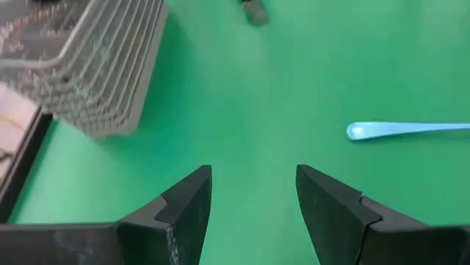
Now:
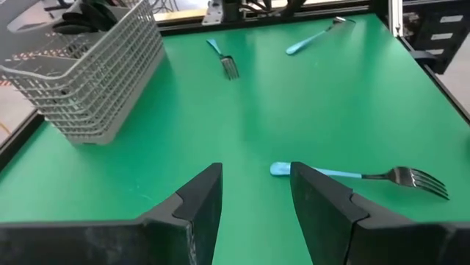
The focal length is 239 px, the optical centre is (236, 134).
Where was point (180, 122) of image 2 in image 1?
[210, 91]
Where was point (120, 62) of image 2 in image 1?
[122, 29]
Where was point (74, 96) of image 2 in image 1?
[79, 81]
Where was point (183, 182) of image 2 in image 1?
[235, 164]
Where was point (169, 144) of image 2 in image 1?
[205, 120]
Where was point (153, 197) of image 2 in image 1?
hidden
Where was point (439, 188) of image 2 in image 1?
out of view
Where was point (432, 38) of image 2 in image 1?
out of view
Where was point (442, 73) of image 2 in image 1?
out of view
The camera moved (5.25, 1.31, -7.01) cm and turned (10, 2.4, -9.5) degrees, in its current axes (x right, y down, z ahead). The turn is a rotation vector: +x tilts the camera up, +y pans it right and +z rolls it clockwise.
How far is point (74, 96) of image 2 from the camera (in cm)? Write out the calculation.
Same point in image 1: (79, 81)
Lens distortion: small
Without the rotation = (79, 81) rotated by (-10, -2.4, 9.5) degrees = (77, 97)
Parallax in x = 77 - 74 = 3 px, too small to triangulate
Estimated depth: about 33.0 cm
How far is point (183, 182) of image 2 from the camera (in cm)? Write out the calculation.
Same point in image 1: (235, 164)
Lens distortion: small
Without the rotation = (235, 164) rotated by (-10, -2.4, 9.5) degrees = (216, 206)
Parallax in x = 216 - 183 = 33 px
Pixels from centre = 216 - 236 = -20 px
Depth = (focal length * move right - pixels from centre * move ahead) / parallax = (239 * 5.25 - (-20) * (-7.01)) / 33 = (1254.75 - 140.2) / 33 = 1114.55 / 33 = 33.8 cm
